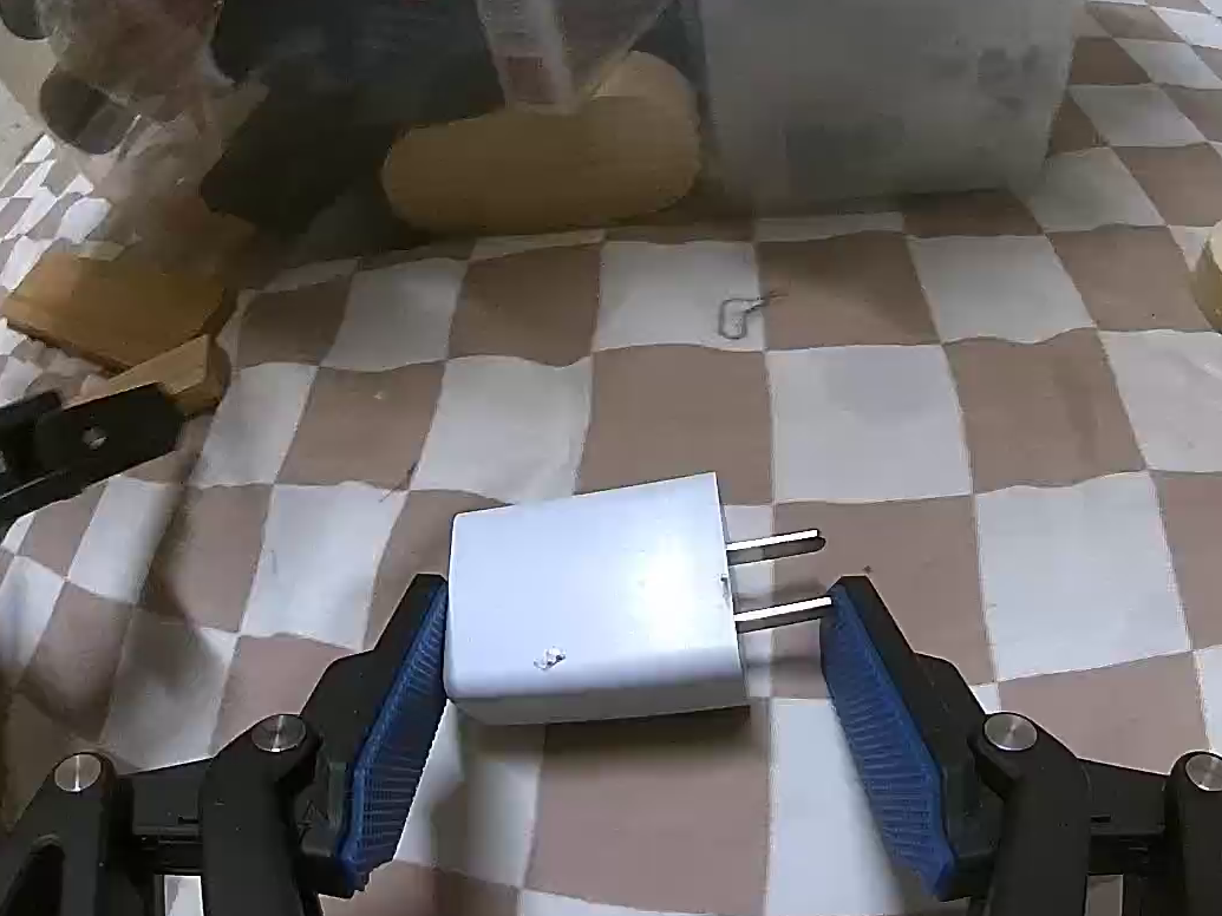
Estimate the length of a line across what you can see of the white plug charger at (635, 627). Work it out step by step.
Real size ≈ 3.7 cm
Edges: (623, 487), (643, 718)
Size in pixels = √((643 - 623)² + (718 - 487)²) = 232 px
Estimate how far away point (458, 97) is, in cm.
16.6
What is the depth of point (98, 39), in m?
0.142
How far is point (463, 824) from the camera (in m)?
0.109
